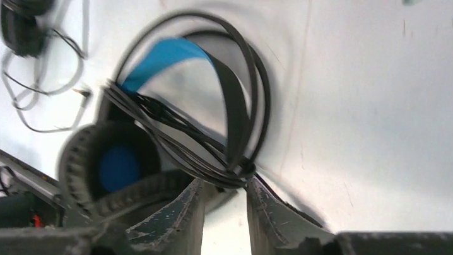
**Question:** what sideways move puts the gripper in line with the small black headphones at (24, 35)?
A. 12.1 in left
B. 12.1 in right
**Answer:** A

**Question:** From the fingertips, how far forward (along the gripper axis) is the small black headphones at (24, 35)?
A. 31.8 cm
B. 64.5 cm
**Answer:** A

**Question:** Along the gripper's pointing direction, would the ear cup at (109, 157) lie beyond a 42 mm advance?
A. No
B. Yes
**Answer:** B

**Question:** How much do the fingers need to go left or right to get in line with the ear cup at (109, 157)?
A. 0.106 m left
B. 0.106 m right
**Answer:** A

